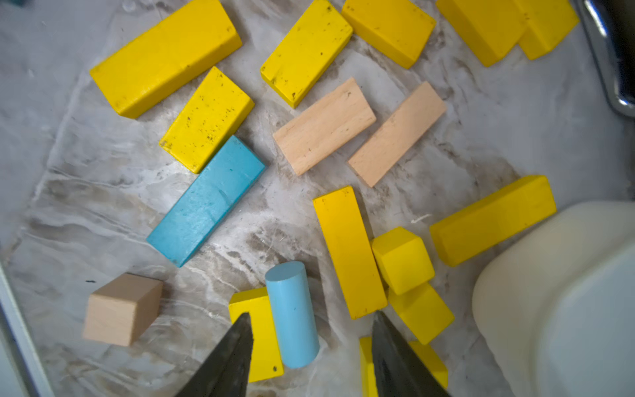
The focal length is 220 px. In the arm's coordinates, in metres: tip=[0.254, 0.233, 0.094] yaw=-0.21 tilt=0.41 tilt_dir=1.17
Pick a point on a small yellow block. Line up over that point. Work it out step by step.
Small yellow block: at (263, 343)
Going straight down, the gripper lands at: (306, 267)
Gap right in the image ≈ -0.031 m
Gap up in the image ≈ -0.054 m
Image right, in the arm's axes = (cos(yaw), sin(yaw)) = (cos(-0.21), sin(-0.21)) = (0.978, -0.208)
Image up, in the arm's axes = (-sin(yaw), cos(yaw)) = (0.208, 0.978)
Move = gap right × image right + gap up × image up = -0.031 × (0.978, -0.208) + (-0.054) × (0.208, 0.978) = (-0.042, -0.046) m
Target = tip + move = (0.254, 0.233) + (-0.042, -0.046) = (0.212, 0.187) m
Distance to move = √((-0.042)² + (-0.046)²) = 0.062 m
Already lined up (within 0.02 m)? 0.062 ≥ 0.02, so no
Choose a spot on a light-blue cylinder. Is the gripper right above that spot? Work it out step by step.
Light-blue cylinder: at (291, 312)
Going straight down, the gripper lands at: (306, 267)
Gap right in the image ≈ -0.010 m
Gap up in the image ≈ -0.025 m
Image right, in the arm's axes = (cos(yaw), sin(yaw)) = (cos(-0.21), sin(-0.21)) = (0.978, -0.208)
Image up, in the arm's axes = (-sin(yaw), cos(yaw)) = (0.208, 0.978)
Move = gap right × image right + gap up × image up = -0.010 × (0.978, -0.208) + (-0.025) × (0.208, 0.978) = (-0.015, -0.022) m
Target = tip + move = (0.254, 0.233) + (-0.015, -0.022) = (0.239, 0.211) m
Distance to move = √((-0.015)² + (-0.022)²) = 0.027 m
Lined up (within 0.02 m)? 0.027 ≥ 0.02, so no
